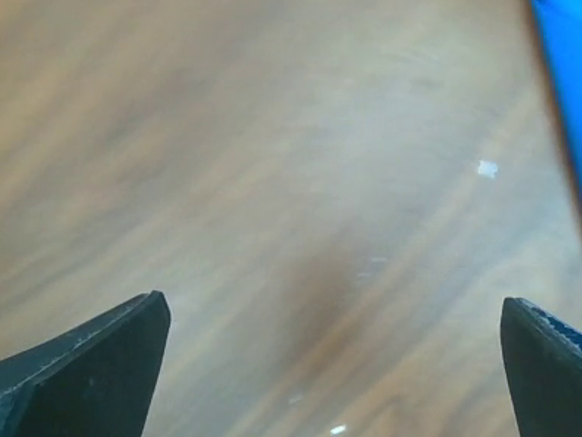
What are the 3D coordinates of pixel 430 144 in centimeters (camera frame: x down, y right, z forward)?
(-3.9, 7.3, 29.4)

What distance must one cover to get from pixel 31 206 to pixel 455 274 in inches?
8.52

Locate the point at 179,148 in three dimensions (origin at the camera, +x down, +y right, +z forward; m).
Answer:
(-0.036, -0.056, 0.303)

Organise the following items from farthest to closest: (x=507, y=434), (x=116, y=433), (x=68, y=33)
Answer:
(x=68, y=33) > (x=507, y=434) > (x=116, y=433)

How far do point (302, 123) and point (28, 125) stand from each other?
5.46 inches

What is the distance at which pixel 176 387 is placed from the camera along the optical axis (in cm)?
29.4

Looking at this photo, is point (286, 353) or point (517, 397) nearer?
point (517, 397)

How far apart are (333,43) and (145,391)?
0.715ft

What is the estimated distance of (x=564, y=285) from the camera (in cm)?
28.4

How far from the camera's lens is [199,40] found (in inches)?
12.08

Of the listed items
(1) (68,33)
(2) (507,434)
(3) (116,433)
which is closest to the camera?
(3) (116,433)

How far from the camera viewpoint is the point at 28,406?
0.091m

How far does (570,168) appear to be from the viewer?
288 mm

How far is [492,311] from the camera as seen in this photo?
0.286m

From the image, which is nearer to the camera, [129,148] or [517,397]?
[517,397]

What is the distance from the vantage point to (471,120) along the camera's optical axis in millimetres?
294

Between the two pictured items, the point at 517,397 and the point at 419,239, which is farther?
the point at 419,239

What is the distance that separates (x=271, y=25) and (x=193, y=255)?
0.126 metres

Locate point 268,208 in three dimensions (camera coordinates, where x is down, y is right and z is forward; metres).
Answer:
(-0.005, -0.011, 0.298)

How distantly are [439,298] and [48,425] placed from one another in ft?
0.732

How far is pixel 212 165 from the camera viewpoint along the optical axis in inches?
11.86

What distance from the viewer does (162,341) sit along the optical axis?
149mm

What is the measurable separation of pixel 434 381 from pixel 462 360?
0.018m
